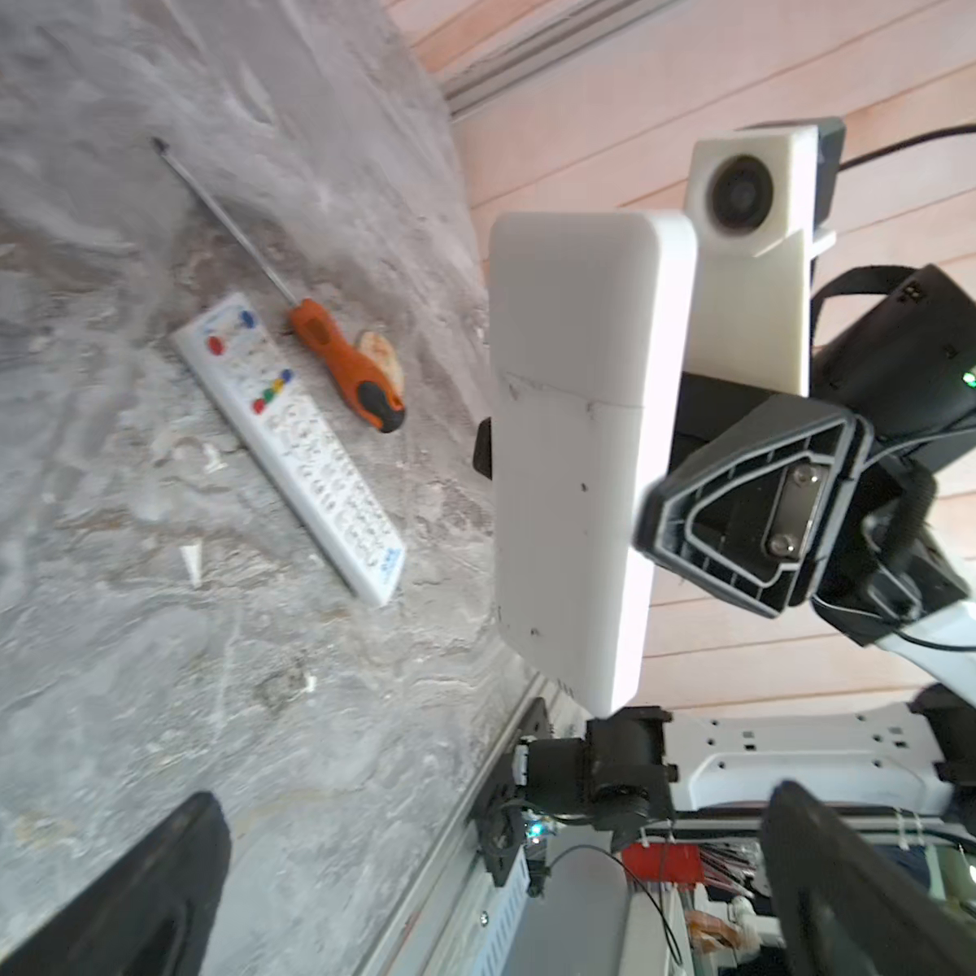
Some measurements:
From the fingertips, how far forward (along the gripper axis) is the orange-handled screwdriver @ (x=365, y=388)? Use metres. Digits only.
0.303
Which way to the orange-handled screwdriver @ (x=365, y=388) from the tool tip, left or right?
left
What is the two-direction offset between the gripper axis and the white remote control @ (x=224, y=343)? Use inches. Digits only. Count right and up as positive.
[-5.0, 1.3]
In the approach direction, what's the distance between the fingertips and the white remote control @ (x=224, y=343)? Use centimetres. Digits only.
21.3
